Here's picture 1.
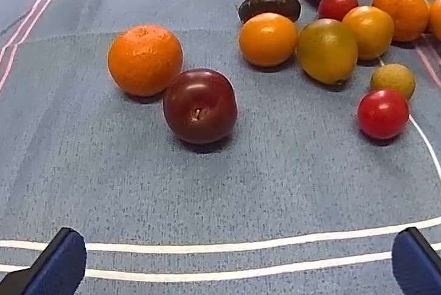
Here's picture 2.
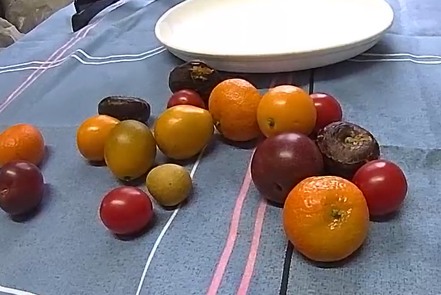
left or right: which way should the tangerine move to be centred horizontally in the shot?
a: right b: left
b
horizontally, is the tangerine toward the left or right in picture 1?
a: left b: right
a
